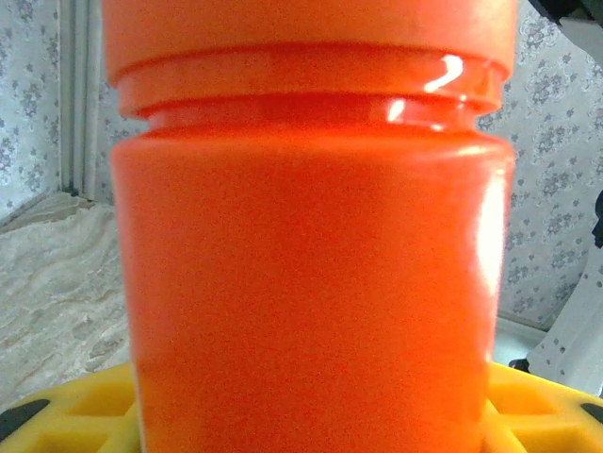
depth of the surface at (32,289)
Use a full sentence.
In this image, the depth of the surface at (32,289) is roughly 467 mm.
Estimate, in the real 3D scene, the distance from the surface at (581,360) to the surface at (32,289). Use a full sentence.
The surface at (32,289) lies at a distance from the surface at (581,360) of about 642 mm.
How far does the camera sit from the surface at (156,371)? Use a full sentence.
From the viewpoint of this photo, the surface at (156,371) is 52 mm away.
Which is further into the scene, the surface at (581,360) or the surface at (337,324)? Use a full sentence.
Between the surface at (581,360) and the surface at (337,324), the object deeper in the scene is the surface at (581,360).
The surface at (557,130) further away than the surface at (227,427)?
yes
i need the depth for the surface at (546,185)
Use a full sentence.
The range from the camera to the surface at (546,185) is 656 mm.
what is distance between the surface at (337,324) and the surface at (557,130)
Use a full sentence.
Taking depth into account, the surface at (337,324) and the surface at (557,130) are 719 mm apart.
